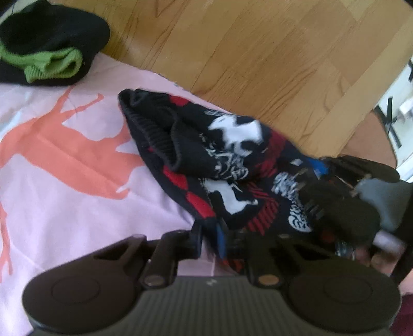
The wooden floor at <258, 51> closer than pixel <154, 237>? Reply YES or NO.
NO

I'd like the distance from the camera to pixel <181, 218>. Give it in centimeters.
14.4

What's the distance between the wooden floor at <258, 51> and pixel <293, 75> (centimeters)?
8.1

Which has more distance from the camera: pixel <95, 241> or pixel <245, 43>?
pixel <245, 43>

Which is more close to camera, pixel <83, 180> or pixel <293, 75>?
pixel <83, 180>

